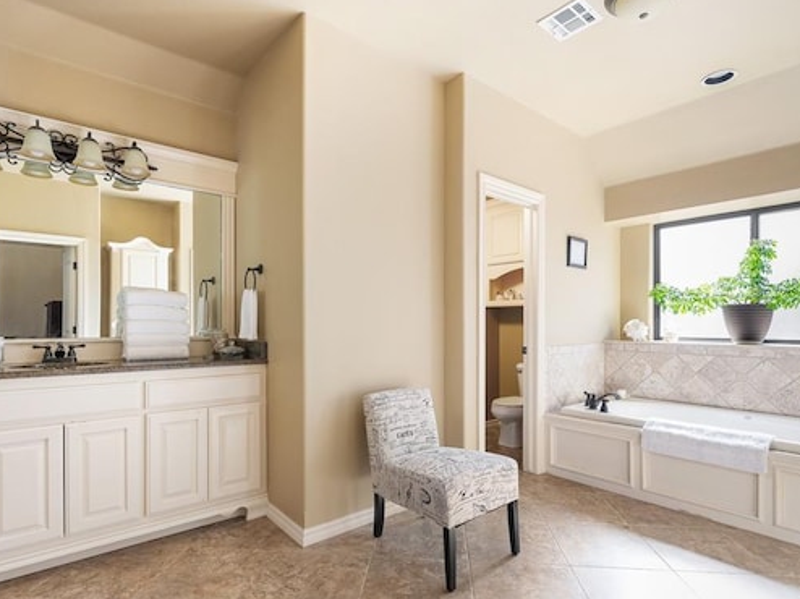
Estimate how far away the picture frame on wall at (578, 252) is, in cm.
372.3
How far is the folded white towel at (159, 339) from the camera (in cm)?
252.3
